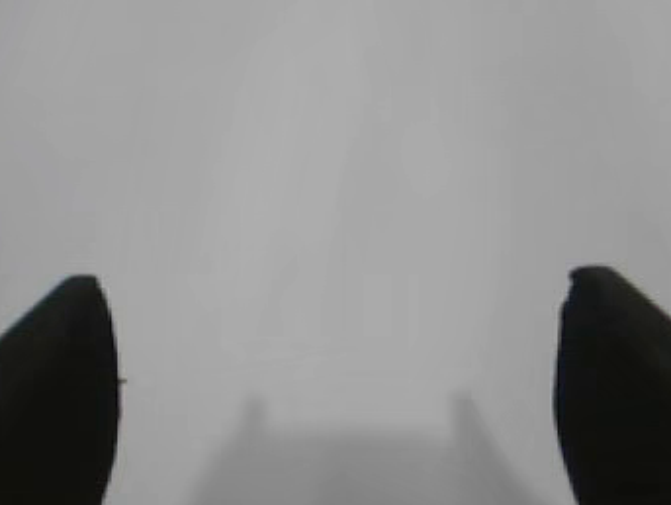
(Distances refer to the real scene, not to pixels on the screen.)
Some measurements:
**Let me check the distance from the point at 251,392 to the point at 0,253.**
103 mm.

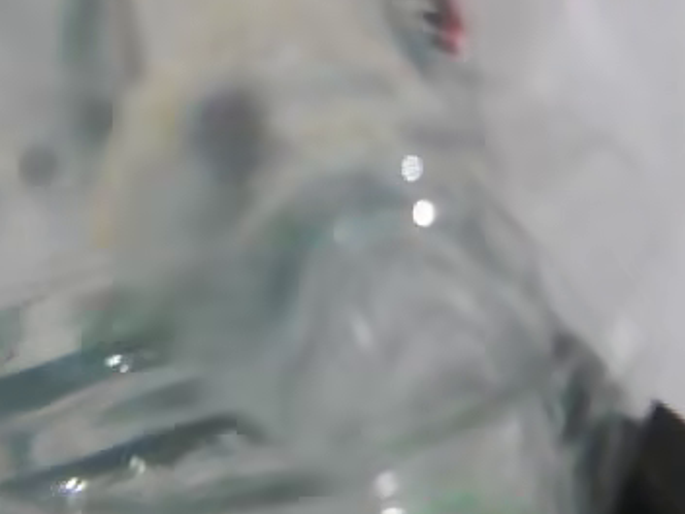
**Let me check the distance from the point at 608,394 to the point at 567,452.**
7 mm.

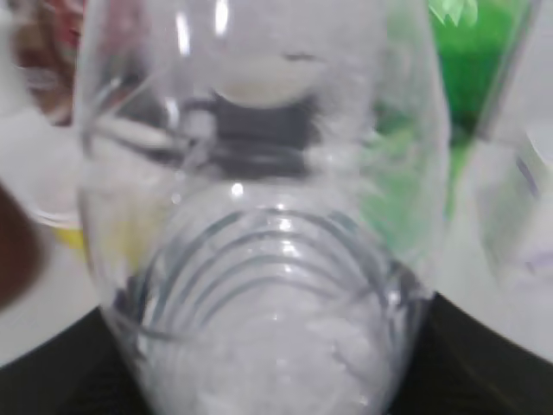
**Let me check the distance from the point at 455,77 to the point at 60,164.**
227 mm.

